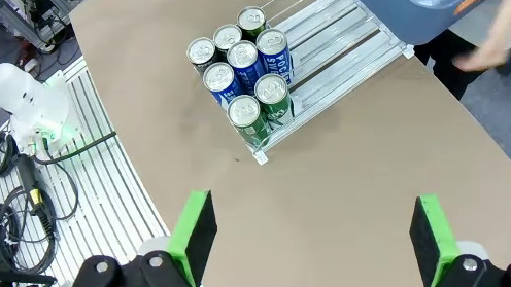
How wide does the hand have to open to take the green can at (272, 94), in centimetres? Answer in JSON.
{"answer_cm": 4.7}
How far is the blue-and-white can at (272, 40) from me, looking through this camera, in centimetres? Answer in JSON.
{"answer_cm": 60.6}
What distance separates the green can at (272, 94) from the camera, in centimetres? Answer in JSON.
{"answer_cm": 56.9}
